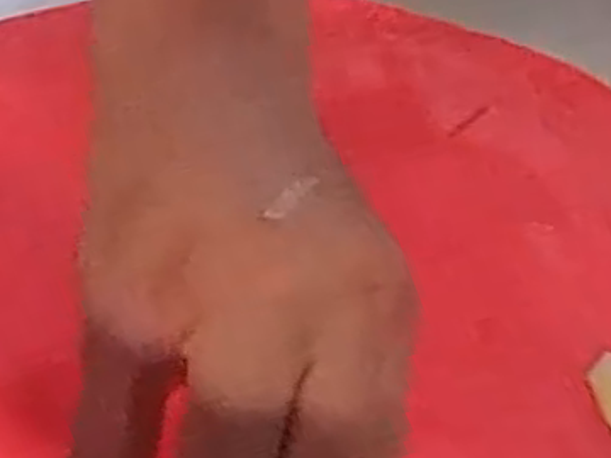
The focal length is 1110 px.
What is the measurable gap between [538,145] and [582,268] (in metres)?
0.05

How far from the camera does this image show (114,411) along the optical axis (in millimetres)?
255

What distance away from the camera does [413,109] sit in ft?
1.38

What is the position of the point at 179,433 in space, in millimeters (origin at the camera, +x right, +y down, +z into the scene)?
(-27, 44, 238)

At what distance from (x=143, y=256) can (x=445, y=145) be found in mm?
183

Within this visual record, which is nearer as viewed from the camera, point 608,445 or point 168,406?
point 168,406

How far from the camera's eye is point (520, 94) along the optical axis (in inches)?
16.47

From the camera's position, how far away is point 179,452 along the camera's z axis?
23.8 cm

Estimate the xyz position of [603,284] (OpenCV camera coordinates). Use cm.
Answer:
(10.1, 1.9, 37.7)

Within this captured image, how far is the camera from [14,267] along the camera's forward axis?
367 millimetres

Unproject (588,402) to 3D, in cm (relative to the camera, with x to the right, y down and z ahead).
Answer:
(9.2, 5.7, 35.8)

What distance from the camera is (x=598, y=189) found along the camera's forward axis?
0.40 metres

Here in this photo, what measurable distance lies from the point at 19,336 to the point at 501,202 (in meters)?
0.17

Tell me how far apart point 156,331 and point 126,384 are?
1.7cm

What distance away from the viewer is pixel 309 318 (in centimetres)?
23.4

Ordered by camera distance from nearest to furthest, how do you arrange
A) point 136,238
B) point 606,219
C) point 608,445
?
point 136,238
point 608,445
point 606,219

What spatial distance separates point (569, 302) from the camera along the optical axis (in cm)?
37.7

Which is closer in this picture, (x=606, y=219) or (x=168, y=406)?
(x=168, y=406)

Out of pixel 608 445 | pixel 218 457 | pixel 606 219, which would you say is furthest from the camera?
pixel 606 219

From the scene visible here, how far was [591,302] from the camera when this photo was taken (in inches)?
14.78

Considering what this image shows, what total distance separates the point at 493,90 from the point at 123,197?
0.19 meters

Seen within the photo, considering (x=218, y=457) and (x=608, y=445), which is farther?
(x=608, y=445)

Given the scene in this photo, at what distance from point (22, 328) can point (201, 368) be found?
0.445ft
